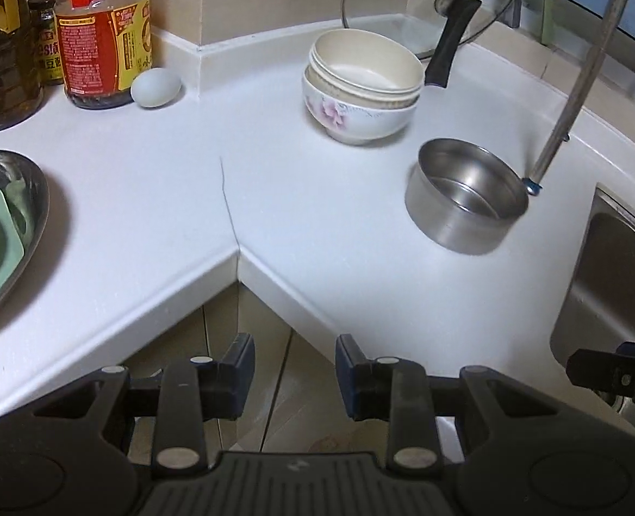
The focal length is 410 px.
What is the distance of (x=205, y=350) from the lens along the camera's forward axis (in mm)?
421

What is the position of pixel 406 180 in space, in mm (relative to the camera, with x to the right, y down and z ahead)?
(90, -77, 395)

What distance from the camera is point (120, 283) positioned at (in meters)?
0.262

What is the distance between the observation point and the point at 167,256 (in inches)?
11.20

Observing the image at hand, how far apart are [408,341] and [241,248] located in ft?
0.457

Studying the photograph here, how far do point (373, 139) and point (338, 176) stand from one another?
5.9cm

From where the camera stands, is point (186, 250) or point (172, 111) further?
point (172, 111)

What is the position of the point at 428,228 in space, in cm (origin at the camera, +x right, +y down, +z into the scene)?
(9.6, -2.5, 34.2)

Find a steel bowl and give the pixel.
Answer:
(465, 196)

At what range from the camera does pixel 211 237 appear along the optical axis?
0.303m

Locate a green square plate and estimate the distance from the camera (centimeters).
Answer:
(8,247), 24.5 centimeters

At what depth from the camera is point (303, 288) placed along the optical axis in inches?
11.30

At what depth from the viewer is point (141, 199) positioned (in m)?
0.317

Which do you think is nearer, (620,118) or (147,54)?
(147,54)

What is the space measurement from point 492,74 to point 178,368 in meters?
0.730

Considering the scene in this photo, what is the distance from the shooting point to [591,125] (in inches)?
21.71

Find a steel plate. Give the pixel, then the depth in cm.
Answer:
(29, 187), 26.0 cm

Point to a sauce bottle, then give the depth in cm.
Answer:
(103, 25), 31.7 cm

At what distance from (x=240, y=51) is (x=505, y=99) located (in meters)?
0.458

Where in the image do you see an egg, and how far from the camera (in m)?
(155, 87), 0.387 m

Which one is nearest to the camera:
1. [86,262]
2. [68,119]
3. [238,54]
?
[86,262]

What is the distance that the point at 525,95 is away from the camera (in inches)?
23.95
